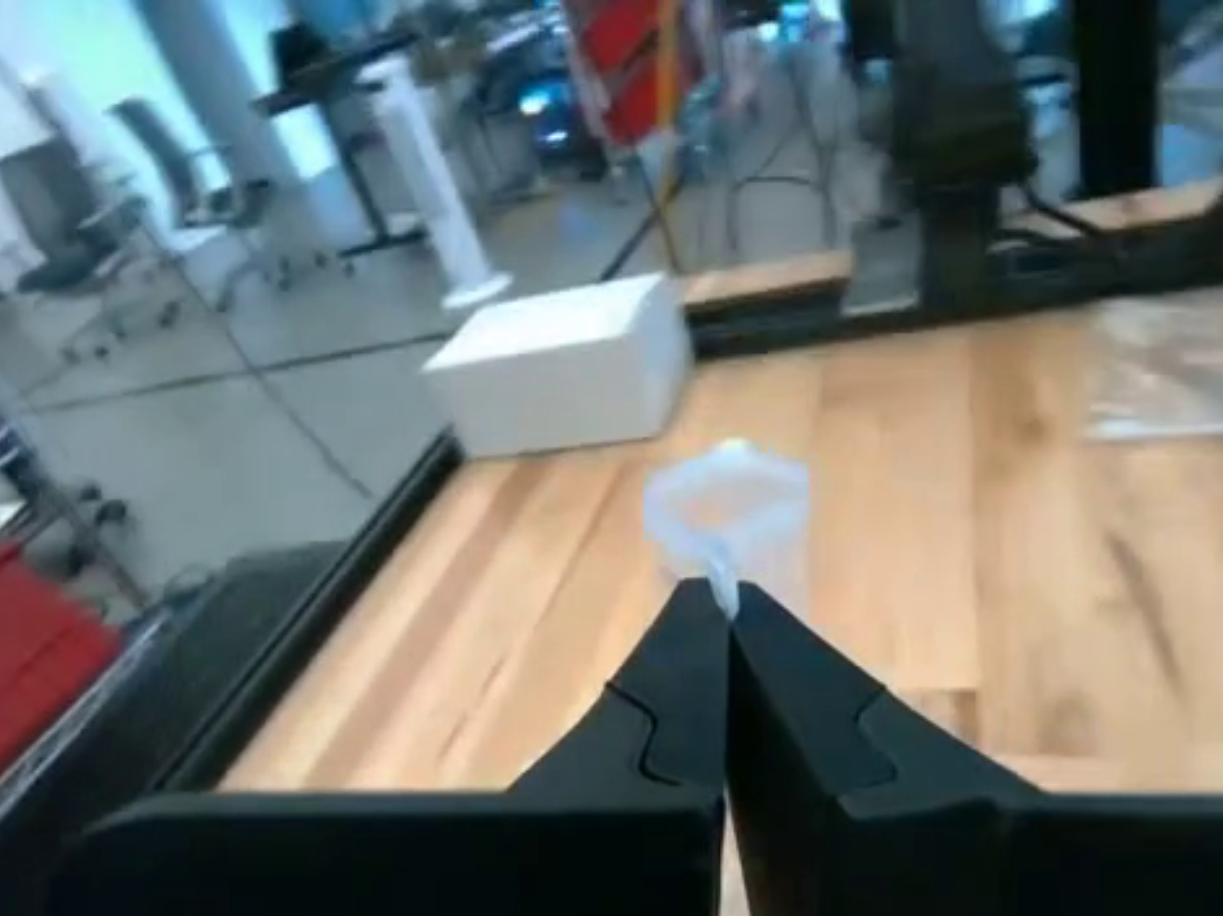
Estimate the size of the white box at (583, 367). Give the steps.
Physical size ≈ 18.9 cm
Endpoints: (432, 397), (690, 347)
Size in pixels = √((690 − 432)² + (397 − 347)²) = 263 px
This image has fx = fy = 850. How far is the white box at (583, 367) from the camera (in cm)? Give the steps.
Depth = focal length × physical size ÷ size in pixels = 850 × 18.9 ÷ 263 = 61.1 cm
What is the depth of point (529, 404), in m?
0.58
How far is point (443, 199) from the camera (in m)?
3.12
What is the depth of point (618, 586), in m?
0.46
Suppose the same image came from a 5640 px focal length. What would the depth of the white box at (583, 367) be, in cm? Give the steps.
Depth = focal length × physical size ÷ size in pixels = 5640 × 18.9 ÷ 263 = 405.3 cm
